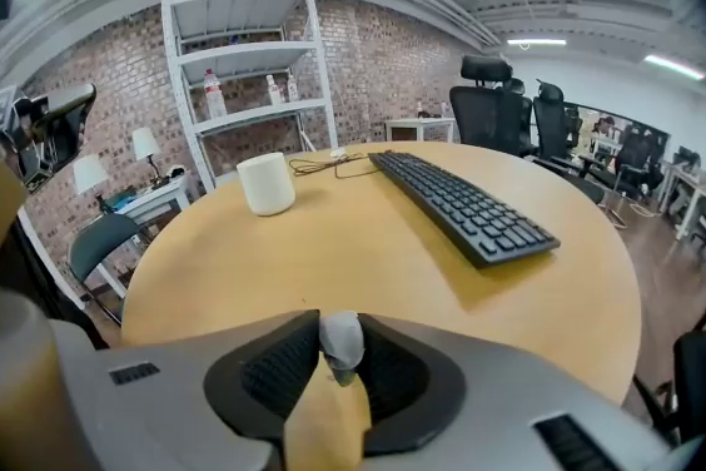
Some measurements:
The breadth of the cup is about 3.2 in.
